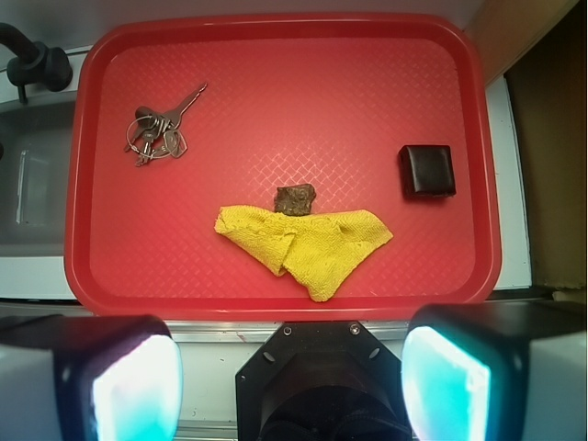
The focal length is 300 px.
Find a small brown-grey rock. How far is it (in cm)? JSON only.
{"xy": [295, 199], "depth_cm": 29.3}
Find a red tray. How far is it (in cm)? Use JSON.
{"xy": [276, 28], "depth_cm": 31.3}
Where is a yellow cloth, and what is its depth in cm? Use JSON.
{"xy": [308, 241], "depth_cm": 28.6}
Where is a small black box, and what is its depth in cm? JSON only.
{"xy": [426, 170], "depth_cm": 28.4}
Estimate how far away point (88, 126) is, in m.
0.311
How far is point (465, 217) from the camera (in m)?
0.297
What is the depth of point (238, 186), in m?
0.303
